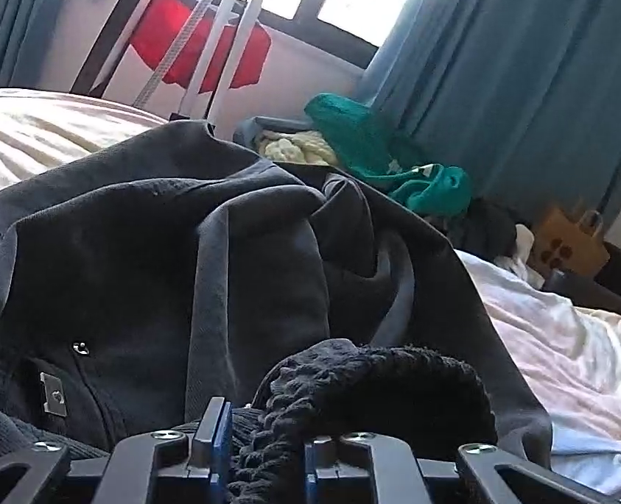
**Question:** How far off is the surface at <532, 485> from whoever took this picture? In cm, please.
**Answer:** I'd say 8.3 cm.

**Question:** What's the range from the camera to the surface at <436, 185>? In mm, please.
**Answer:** It's about 1683 mm away.

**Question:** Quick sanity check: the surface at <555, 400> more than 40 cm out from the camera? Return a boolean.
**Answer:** true

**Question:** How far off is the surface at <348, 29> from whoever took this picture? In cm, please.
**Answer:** It's 207.8 cm away.

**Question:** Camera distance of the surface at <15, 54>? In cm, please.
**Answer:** It's about 164.7 cm away.

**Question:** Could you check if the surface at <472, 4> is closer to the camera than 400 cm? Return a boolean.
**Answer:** true

